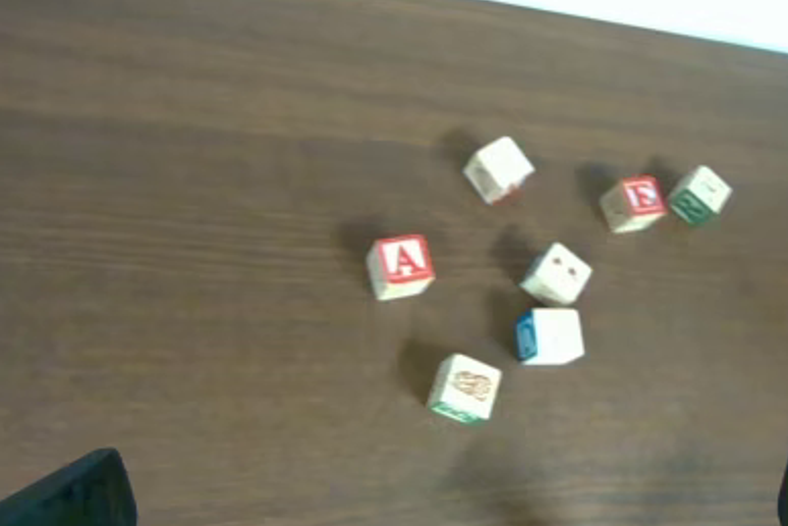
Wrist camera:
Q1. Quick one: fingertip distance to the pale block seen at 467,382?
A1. 29.8 cm.

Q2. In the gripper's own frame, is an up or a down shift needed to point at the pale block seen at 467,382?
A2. Down.

